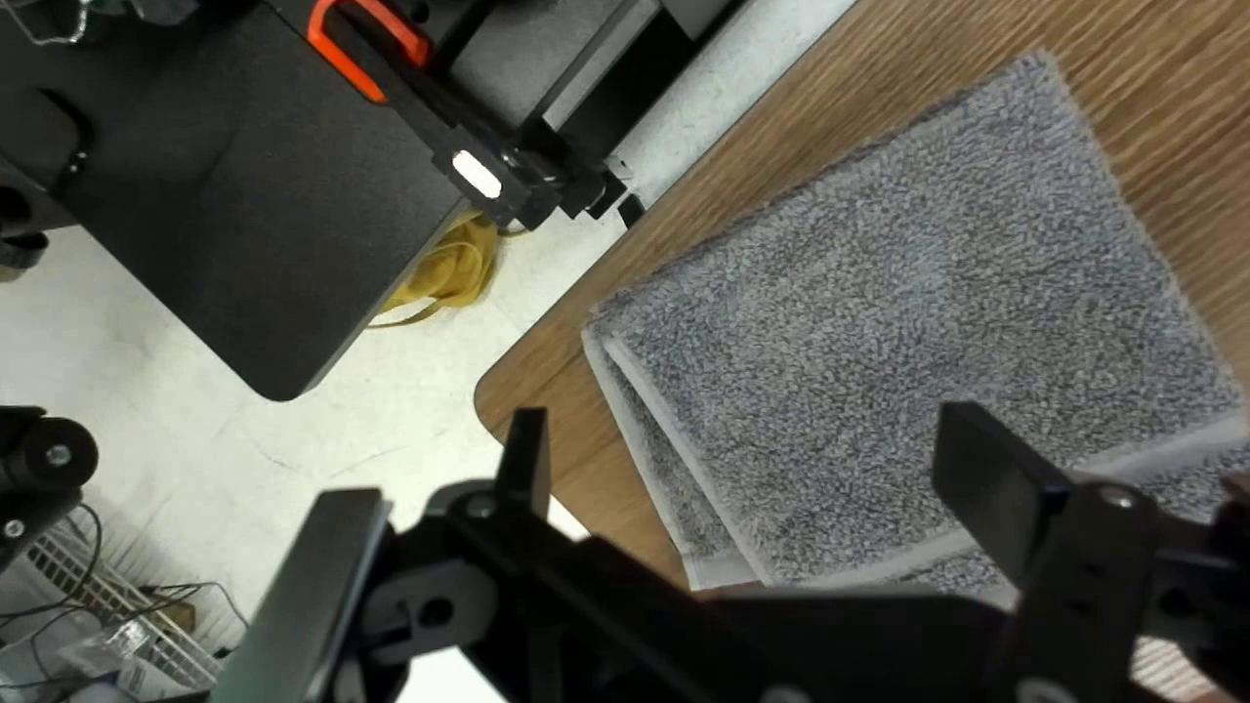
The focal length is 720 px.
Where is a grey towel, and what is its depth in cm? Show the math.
Pixel: (907, 323)
Opposite edges: (714, 508), (1160, 251)
Span in pixels = sqrt((1160 - 714)**2 + (508 - 251)**2) = 515 px
Actual span ~ 17.6 cm
Distance from the camera = focal length * actual span / span in pixels = 720 * 17.6 / 515 = 24.6 cm
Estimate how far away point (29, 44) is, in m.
0.31
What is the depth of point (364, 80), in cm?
26.5
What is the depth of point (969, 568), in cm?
26.0
